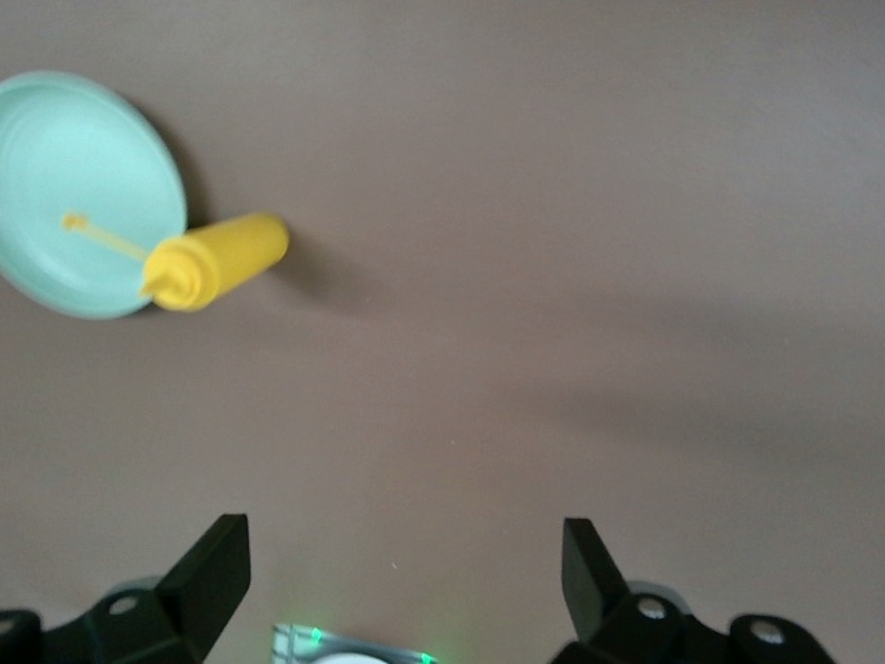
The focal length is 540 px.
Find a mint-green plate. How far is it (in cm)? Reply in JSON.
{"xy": [80, 152], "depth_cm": 45.8}
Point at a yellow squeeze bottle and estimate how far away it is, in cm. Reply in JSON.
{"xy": [191, 269], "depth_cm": 32.5}
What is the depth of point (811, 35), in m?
0.386
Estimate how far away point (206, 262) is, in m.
0.329
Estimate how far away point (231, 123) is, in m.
0.442
